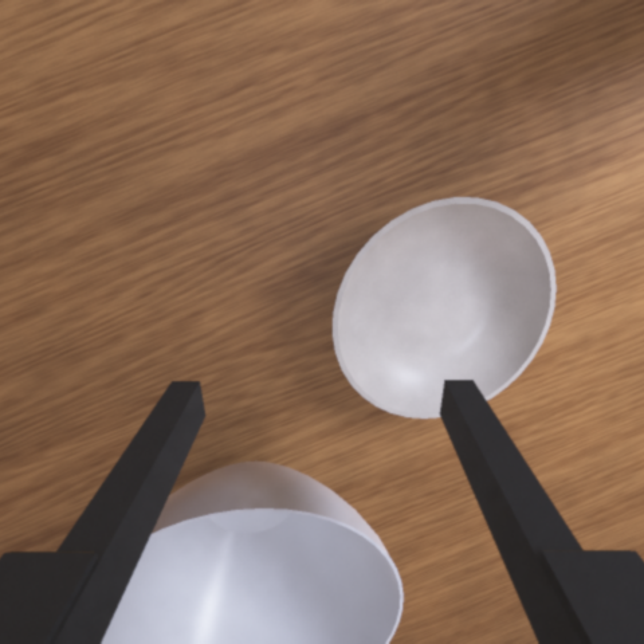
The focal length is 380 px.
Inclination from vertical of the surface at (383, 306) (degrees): 90°
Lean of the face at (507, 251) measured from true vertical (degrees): 47°
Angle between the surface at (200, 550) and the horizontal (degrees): 51°
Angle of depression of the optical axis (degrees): 67°
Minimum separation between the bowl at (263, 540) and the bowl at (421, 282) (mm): 54mm
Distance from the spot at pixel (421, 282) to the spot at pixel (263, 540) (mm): 218mm
